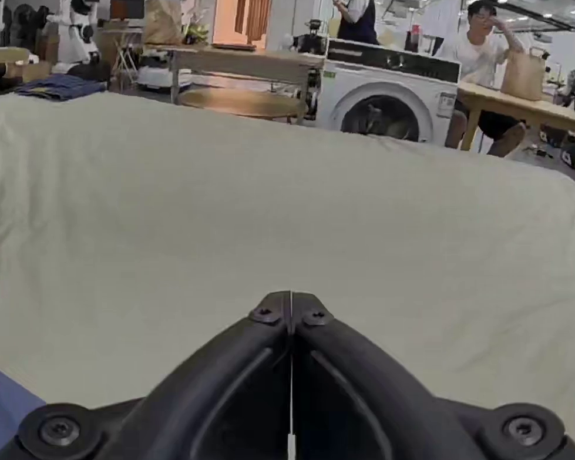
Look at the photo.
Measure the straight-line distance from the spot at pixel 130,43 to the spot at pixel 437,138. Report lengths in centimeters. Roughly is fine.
Approx. 426cm
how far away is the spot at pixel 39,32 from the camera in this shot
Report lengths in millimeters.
Approx. 3088mm
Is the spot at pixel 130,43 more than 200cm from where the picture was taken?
Yep
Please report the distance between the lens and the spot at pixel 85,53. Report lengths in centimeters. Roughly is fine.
Approx. 293cm
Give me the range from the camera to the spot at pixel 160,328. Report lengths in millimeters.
Approx. 289mm
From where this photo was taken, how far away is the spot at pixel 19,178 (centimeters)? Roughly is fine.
Approx. 44cm
